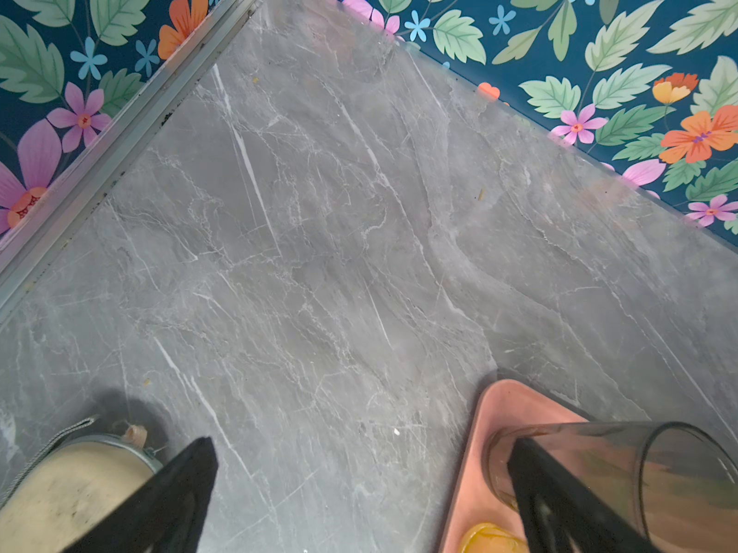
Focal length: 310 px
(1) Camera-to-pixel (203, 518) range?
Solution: 8.6 cm
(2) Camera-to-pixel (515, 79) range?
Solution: 40.6 cm
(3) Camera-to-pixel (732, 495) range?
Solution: 16.6 cm
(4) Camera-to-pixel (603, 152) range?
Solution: 43.8 cm
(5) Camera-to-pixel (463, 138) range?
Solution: 38.4 cm
